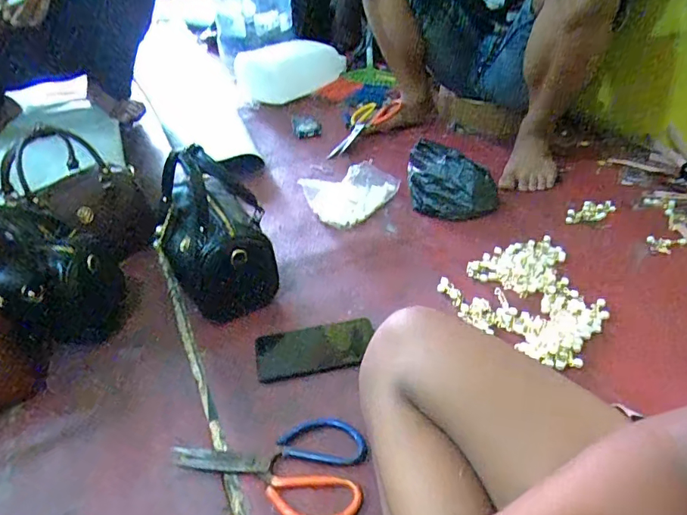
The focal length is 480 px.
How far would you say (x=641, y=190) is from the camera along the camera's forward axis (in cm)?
102.7

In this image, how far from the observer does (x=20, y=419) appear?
600 mm

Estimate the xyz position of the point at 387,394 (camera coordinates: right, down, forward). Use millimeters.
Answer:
(43, 135, 466)

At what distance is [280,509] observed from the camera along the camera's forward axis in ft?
1.640

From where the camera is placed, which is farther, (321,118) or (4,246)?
(321,118)

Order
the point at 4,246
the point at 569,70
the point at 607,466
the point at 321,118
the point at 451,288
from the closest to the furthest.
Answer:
the point at 607,466
the point at 4,246
the point at 451,288
the point at 569,70
the point at 321,118

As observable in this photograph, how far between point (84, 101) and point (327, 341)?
1.316 m

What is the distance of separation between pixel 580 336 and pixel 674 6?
0.595 metres

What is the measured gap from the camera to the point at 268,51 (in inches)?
53.56

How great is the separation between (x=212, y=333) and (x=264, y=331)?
7.8 cm

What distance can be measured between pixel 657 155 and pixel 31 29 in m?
1.646

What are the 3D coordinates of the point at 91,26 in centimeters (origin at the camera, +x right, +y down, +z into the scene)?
(-68.4, -62.7, 129.0)

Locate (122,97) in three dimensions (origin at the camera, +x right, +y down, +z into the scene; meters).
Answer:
(-0.671, -0.487, 1.446)

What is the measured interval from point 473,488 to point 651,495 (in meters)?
0.131

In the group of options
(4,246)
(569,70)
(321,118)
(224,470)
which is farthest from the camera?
(321,118)

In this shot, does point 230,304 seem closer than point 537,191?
Yes

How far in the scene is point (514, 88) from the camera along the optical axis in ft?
4.159

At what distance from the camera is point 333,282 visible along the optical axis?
787 mm

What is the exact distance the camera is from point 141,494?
0.538 m

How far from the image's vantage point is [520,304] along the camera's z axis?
2.399ft

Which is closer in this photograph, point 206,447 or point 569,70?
point 206,447

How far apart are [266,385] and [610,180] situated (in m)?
0.899

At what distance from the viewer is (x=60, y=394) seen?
24.20 inches
